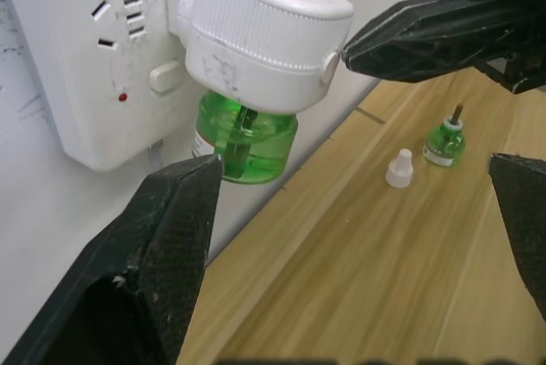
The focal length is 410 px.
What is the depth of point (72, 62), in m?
0.151
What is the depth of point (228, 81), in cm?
14.6
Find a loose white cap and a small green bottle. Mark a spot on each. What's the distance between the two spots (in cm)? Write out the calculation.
Loose white cap: pixel (401, 170), depth: about 42.2 cm
Small green bottle: pixel (446, 142), depth: about 44.4 cm
Difference across the image: about 6.1 cm
Depth difference = 44.4 - 42.2 = 2.2 cm
Distance = sqrt(difference across the image^2 + depth difference^2) = sqrt(6.1^2 + 2.2^2) = 6.5 cm
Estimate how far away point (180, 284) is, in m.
0.073
